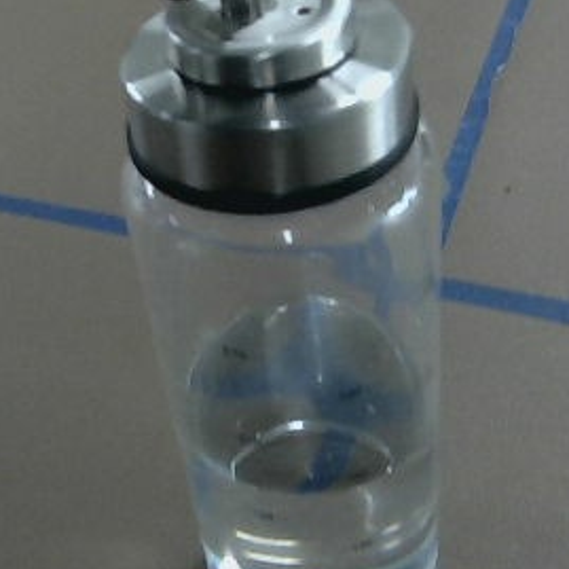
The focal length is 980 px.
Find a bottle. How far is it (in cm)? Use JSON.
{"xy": [282, 172], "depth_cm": 15.5}
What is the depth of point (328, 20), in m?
0.158
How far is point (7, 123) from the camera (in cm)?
46.5
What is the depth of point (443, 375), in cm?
31.1
